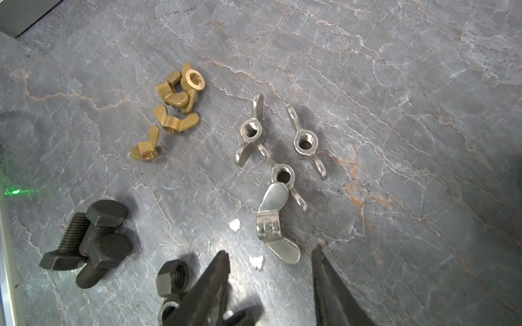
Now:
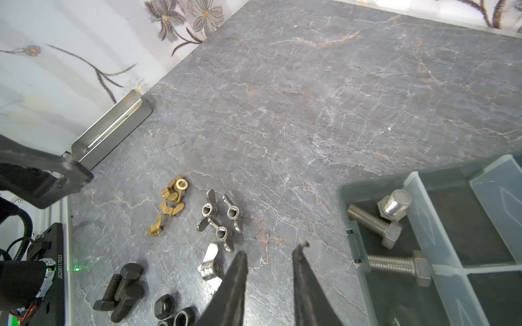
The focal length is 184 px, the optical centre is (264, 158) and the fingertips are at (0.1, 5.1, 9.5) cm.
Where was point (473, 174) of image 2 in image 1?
out of view
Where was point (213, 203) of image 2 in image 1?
[259, 121]
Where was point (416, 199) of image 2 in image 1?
out of view
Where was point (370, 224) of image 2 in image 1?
out of view
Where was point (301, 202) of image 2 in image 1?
[433, 143]
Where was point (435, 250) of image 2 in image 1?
out of view
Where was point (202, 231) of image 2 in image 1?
[237, 166]
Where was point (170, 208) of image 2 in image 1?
[175, 118]
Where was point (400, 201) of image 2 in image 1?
out of view
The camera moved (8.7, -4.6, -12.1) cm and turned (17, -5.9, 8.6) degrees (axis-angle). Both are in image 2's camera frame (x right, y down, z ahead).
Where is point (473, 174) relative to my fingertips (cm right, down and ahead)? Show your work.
In image 1: out of view, so can't triangulate
Depth by eye ≈ 17.7 cm
Right of the camera = (x − centre x) × depth / focal length = (473 − 264) × 17.7 / 184 = 20.1 cm
Down from the camera = (y − centre y) × depth / focal length = (174 − 158) × 17.7 / 184 = 1.5 cm
From the fingertips = (right, down, depth) − fingertips = (20.1, 1.5, 17.7) − (0.1, 5.1, 9.5) = (20.0, -3.6, 8.2) cm
Between the fingers? no
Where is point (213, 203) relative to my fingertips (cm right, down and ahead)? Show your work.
In image 1: (259, 121)
Lens distortion: small
With the camera's turn undone = (259, 121) rotated by (-17, 5.9, -8.6) degrees = (277, 176)
Disparity in x = 277 − 213 = 64 px
Pixels from centre = 277 − 264 = 13 px
Depth = (focal length × move right − pixels from centre × move ahead) / disparity = (184 × 8.7 − 13 × (-12.1)) / 64 = (1600.8 − (-157.3)) / 64 = 1758.1 / 64 = 27.5 cm
Right of the camera ≈ -7.7 cm
Down from the camera ≈ 6.2 cm
From the fingertips = (right, down, depth) − fingertips = (-7.7, 6.2, 27.5) − (0.1, 5.1, 9.5) = (-7.8, 1.1, 18.0) cm
Between the fingers? no
